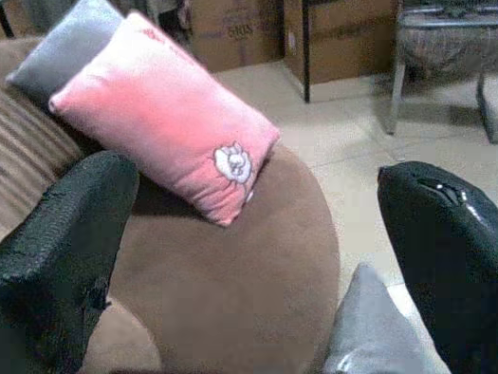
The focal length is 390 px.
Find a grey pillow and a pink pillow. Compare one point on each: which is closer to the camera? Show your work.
Grey pillow: at (86, 28), depth ≈ 77.5 cm
Pink pillow: at (143, 99), depth ≈ 65.9 cm
Comparison: 65.9 < 77.5
Closer: pink pillow
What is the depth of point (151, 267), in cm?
65.6
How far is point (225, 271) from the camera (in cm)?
61.7
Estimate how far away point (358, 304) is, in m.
0.60
